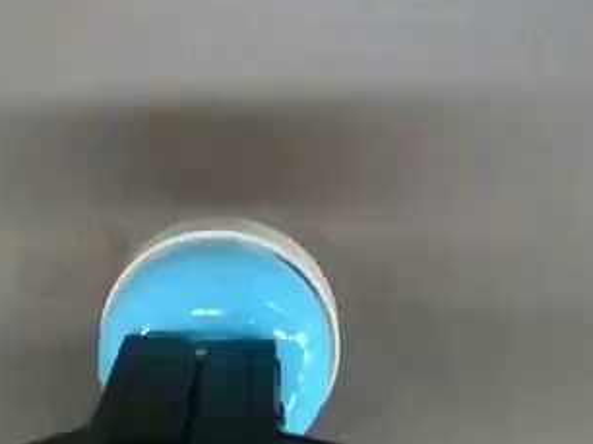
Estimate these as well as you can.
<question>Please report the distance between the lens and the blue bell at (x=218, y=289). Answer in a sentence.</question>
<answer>The z-distance from the camera to the blue bell at (x=218, y=289) is 17.7 cm.</answer>
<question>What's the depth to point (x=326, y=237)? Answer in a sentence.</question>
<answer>The camera depth at point (x=326, y=237) is 19.9 cm.</answer>
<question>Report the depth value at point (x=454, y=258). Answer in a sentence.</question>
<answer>The z-distance from the camera to point (x=454, y=258) is 20.1 cm.</answer>
